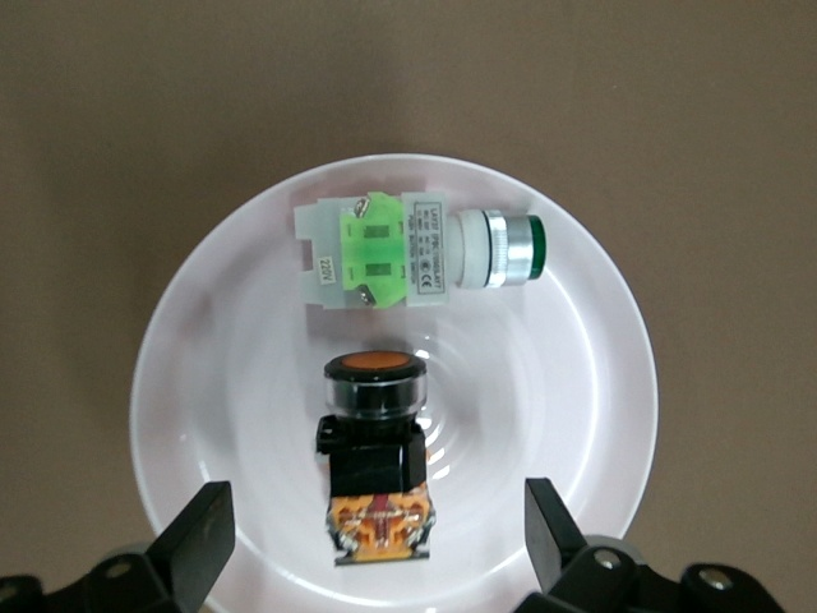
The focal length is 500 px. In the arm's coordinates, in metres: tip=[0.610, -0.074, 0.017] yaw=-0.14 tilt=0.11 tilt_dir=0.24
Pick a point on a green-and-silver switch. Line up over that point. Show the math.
Green-and-silver switch: pixel (409, 250)
Spot straight below the gripper: (378, 488)
Error right in the image ≈ 0.010 m
Error up in the image ≈ 0.078 m
Image right, in the arm's axes = (cos(yaw), sin(yaw)) = (cos(-0.14), sin(-0.14)) = (0.990, -0.140)
Image up, in the arm's axes = (-sin(yaw), cos(yaw)) = (0.140, 0.990)
Move = error right × image right + error up × image up = 0.010 × (0.990, -0.140) + 0.078 × (0.140, 0.990) = (0.021, 0.076) m
New position = tip + move = (0.610, -0.074) + (0.021, 0.076) = (0.631, 0.002) m
Length of the move = √(0.021² + 0.076²) = 0.079 m
Lined up before the move (within 0.02 m)? 0.079 ≥ 0.02, so no
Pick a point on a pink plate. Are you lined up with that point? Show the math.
Pink plate: pixel (206, 370)
Spot straight below the gripper: (378, 488)
Error right in the image ≈ -0.060 m
Error up in the image ≈ 0.038 m
Image right, in the arm's axes = (cos(yaw), sin(yaw)) = (cos(-0.14), sin(-0.14)) = (0.990, -0.140)
Image up, in the arm's axes = (-sin(yaw), cos(yaw)) = (0.140, 0.990)
Move = error right × image right + error up × image up = -0.060 × (0.990, -0.140) + 0.038 × (0.140, 0.990) = (-0.054, 0.046) m
New position = tip + move = (0.610, -0.074) + (-0.054, 0.046) = (0.556, -0.028) m
Length of the move = √((-0.054)² + 0.046²) = 0.071 m
Lined up (within 0.02 m)? 0.071 ≥ 0.02, so no
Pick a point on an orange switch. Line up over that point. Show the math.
Orange switch: pixel (373, 461)
Spot straight below the gripper: (378, 488)
Error right in the image ≈ -0.003 m
Error up in the image ≈ 0.011 m
Image right, in the arm's axes = (cos(yaw), sin(yaw)) = (cos(-0.14), sin(-0.14)) = (0.990, -0.140)
Image up, in the arm's axes = (-sin(yaw), cos(yaw)) = (0.140, 0.990)
Move = error right × image right + error up × image up = -0.003 × (0.990, -0.140) + 0.011 × (0.140, 0.990) = (-0.001, 0.011) m
New position = tip + move = (0.610, -0.074) + (-0.001, 0.011) = (0.609, -0.063) m
Length of the move = √((-0.001)² + 0.011²) = 0.011 m
Lined up before the move (within 0.02 m)? 0.011 < 0.02, so yes
